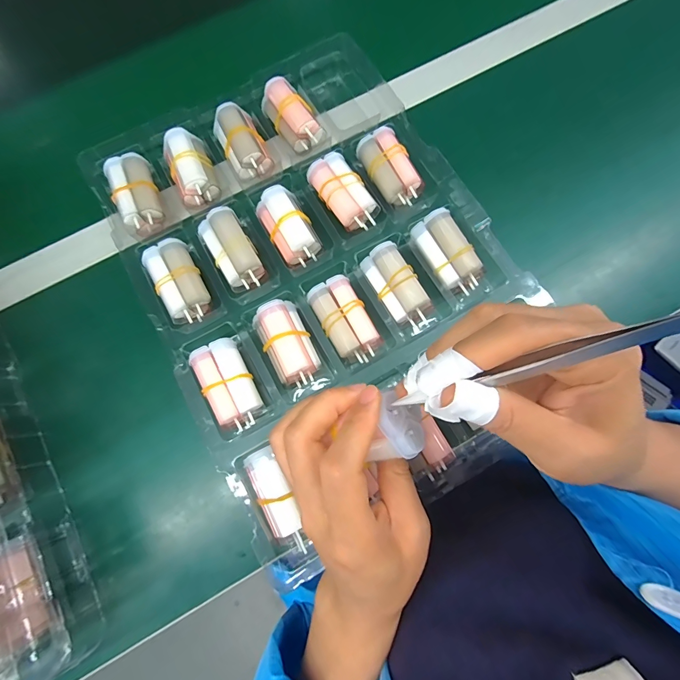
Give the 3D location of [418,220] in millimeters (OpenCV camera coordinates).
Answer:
(65, -99, 304)

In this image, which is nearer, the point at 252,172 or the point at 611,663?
the point at 611,663

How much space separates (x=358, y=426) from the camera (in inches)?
6.43

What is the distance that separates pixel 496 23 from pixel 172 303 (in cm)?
153.0

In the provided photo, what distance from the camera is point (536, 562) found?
193 millimetres

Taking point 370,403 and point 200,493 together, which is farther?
point 200,493

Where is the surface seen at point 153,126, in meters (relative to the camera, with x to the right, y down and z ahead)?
(-0.169, -0.192, 0.330)

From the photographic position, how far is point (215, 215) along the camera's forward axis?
0.303m

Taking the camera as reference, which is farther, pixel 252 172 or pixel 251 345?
pixel 252 172

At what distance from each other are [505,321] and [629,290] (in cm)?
25.8

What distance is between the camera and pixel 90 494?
11.60 inches

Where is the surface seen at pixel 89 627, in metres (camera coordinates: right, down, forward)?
(-0.176, 0.202, 0.257)

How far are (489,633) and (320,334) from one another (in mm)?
205

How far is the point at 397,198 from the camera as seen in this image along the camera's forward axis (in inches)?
12.61

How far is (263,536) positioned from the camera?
24.9 cm

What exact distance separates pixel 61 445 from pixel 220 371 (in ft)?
0.506

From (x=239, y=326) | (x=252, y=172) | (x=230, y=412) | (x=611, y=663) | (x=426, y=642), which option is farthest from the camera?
(x=252, y=172)

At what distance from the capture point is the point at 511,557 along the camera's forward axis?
0.203m

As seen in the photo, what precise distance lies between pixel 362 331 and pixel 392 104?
236mm

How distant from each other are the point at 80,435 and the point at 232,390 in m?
0.158

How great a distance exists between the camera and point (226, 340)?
0.932 ft

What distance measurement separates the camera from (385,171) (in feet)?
1.033

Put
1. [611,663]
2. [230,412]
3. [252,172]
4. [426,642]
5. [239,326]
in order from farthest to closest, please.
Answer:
1. [252,172]
2. [239,326]
3. [230,412]
4. [426,642]
5. [611,663]
